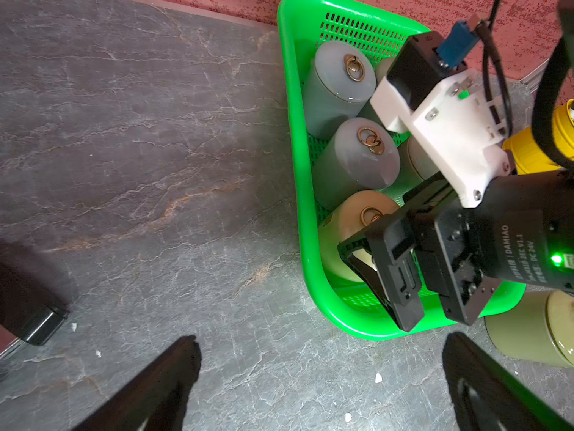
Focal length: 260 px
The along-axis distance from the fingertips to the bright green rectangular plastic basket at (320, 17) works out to 33.9 cm.
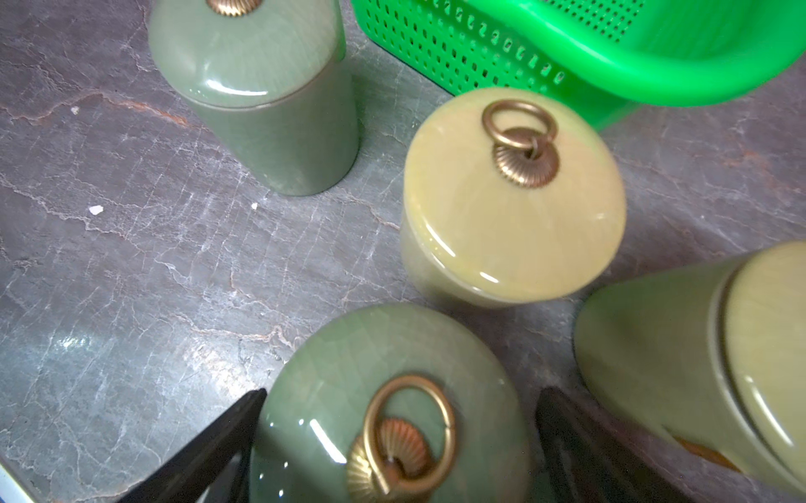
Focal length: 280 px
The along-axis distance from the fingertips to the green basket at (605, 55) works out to 5.8 cm.
